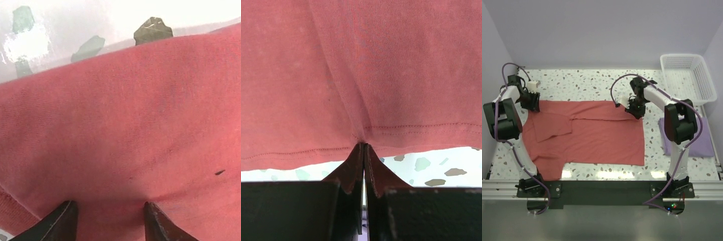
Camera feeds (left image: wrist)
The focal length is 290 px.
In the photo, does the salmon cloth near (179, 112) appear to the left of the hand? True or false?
False
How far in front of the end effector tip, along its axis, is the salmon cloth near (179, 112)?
Still 0.027 m.
